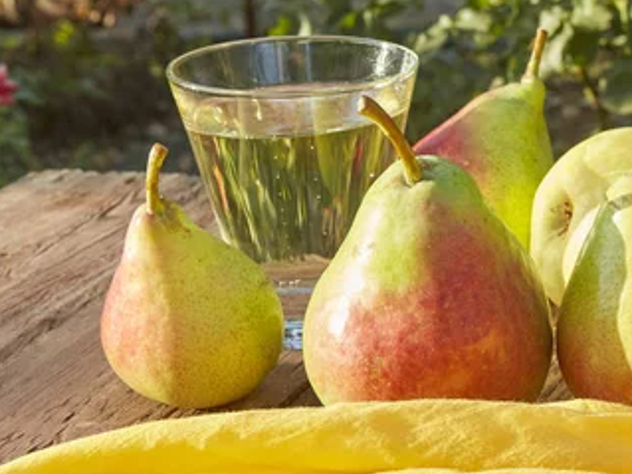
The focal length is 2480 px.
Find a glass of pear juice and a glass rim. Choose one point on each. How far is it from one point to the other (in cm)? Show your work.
Glass of pear juice: pixel (290, 143), depth ~ 84.1 cm
Glass rim: pixel (304, 94), depth ~ 82.7 cm
Gap in the image plane ~ 1.7 cm
Depth gap = 84.1 - 82.7 = 1.4 cm
Distance = sqrt(gap in the image plane**2 + depth gap**2) = sqrt(1.7**2 + 1.4**2) = 2.2 cm
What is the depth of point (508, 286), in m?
0.772
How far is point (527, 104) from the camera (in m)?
0.883
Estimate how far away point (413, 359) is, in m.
0.761
